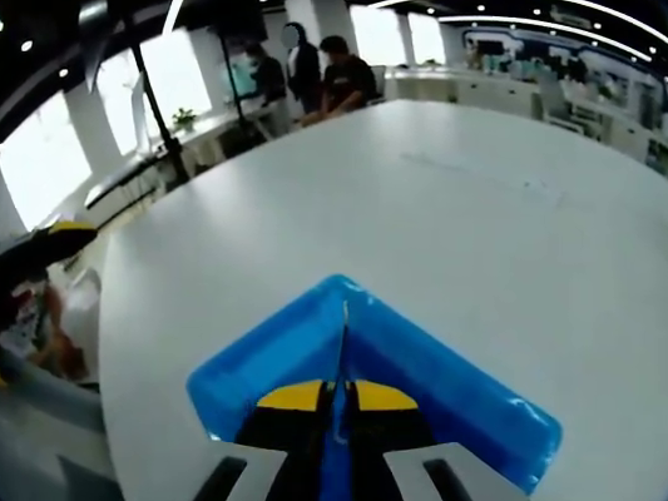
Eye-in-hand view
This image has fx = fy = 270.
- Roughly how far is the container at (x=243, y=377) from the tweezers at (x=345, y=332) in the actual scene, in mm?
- ~79 millimetres.
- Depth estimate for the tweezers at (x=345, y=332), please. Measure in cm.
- ~18.7 centimetres.
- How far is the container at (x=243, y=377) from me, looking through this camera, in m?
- ~0.151 metres.
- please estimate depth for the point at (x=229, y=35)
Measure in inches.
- ~49.2 inches.
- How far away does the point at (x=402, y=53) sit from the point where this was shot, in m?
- ~4.442 metres.
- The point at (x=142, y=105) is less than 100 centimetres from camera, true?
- Yes.
